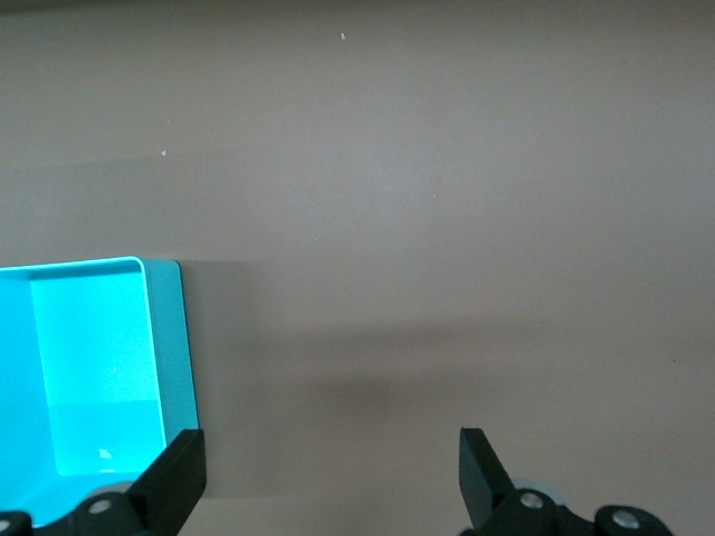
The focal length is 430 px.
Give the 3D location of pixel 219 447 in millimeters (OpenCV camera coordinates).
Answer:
(-200, 247, 610)

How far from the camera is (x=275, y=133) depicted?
0.564 metres

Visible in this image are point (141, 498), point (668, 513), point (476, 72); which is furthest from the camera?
point (668, 513)

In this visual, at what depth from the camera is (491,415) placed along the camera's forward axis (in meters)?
0.580

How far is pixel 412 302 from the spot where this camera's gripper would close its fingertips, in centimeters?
41.7

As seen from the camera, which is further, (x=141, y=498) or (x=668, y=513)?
(x=668, y=513)

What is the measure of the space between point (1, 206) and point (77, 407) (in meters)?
0.302

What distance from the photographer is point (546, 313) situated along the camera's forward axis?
56.3 centimetres

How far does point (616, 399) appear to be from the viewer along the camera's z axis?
567 millimetres

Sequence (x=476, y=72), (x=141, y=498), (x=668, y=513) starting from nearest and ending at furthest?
1. (x=141, y=498)
2. (x=476, y=72)
3. (x=668, y=513)

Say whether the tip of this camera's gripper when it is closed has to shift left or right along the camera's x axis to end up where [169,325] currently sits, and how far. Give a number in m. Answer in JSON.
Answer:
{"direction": "left", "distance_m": 0.231}

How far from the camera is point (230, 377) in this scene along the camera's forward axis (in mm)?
599

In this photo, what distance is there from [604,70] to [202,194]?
53.6 cm

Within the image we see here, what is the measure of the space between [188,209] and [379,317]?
0.969 feet

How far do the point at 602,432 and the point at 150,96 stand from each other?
75.0 centimetres

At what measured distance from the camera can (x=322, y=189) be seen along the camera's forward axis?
1.861ft

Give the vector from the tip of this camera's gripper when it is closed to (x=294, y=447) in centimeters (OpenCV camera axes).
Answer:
(-8.3, 18.1, 43.8)

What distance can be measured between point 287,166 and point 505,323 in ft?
1.154

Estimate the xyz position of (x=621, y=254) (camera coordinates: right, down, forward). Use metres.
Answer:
(0.333, -0.024, 0.549)

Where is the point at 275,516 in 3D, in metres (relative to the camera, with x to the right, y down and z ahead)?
(-0.122, 0.348, 0.614)

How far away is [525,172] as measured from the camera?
21.57 inches

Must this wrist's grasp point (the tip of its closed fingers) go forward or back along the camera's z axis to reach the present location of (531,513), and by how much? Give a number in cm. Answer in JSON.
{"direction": "back", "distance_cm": 6.5}

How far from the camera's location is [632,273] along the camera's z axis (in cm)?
55.0

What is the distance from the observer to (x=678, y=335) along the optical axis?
1.817 feet

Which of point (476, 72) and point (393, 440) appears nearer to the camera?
point (476, 72)

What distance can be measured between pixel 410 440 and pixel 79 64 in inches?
26.56
